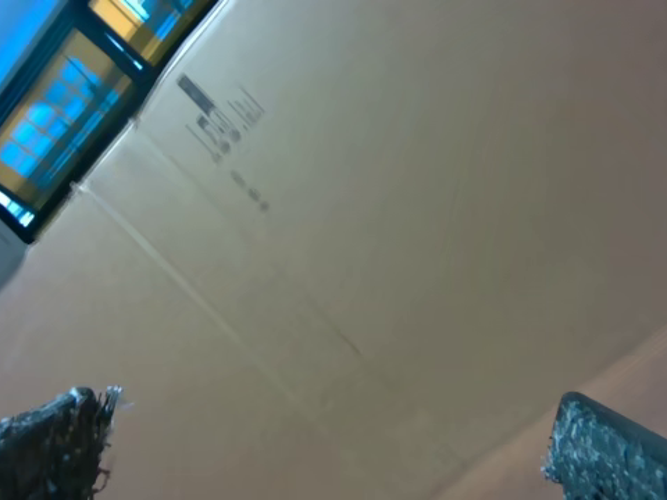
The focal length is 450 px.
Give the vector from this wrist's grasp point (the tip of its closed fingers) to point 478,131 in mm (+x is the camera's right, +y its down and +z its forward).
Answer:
(198, -197, 518)

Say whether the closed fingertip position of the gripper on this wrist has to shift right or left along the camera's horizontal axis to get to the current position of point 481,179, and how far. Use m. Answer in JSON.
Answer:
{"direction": "right", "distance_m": 0.205}

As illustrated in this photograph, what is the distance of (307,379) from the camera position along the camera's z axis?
0.73 m

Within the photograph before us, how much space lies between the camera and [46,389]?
81.3 centimetres

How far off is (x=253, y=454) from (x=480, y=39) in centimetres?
73.1

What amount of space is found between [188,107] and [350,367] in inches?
18.47

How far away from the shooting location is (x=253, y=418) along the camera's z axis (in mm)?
755

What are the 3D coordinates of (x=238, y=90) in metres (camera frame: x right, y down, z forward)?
(-0.139, -0.232, 0.657)

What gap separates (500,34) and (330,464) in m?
0.70

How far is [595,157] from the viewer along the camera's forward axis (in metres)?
0.60

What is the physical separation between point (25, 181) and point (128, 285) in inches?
115.02

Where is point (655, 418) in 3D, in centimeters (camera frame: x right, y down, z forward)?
(37.4, 19.6, 51.8)

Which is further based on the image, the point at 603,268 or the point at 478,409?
the point at 478,409

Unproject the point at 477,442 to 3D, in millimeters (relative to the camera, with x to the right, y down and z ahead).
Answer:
(224, 300, 699)

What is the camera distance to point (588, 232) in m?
0.62

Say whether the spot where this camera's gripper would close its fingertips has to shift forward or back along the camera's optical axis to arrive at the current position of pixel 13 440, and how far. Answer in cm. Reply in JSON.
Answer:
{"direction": "back", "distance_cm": 2.7}

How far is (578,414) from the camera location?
0.281 ft

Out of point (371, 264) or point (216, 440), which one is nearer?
point (371, 264)

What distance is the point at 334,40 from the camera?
62.1 cm

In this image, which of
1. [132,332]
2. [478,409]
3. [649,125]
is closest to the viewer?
[649,125]

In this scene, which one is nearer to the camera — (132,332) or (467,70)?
(467,70)

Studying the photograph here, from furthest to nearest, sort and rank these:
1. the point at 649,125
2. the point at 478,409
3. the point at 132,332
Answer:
1. the point at 132,332
2. the point at 478,409
3. the point at 649,125

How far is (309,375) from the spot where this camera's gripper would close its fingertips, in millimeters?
652

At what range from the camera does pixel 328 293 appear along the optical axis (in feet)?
2.27

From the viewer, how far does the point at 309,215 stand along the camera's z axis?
2.213ft

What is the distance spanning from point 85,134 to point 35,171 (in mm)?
475

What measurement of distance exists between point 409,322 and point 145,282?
43.1 centimetres
